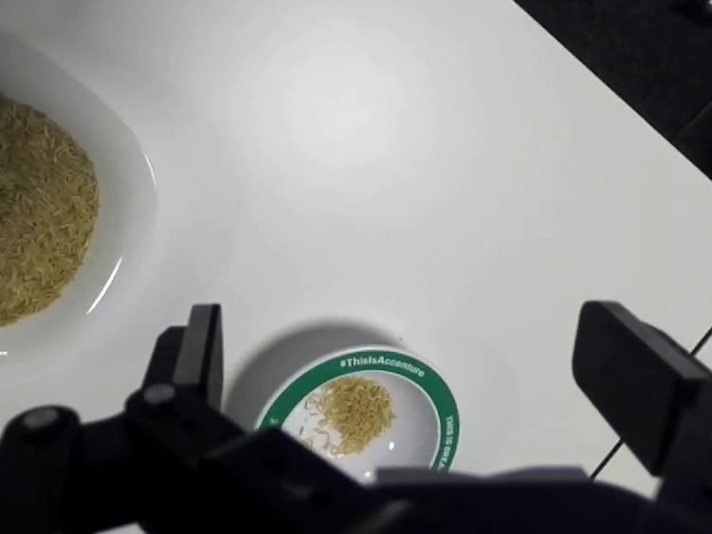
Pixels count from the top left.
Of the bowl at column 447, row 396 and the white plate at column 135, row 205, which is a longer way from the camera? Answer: the bowl
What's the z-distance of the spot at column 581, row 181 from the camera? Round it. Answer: 53 centimetres
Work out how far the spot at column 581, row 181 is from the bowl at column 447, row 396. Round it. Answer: 20 centimetres
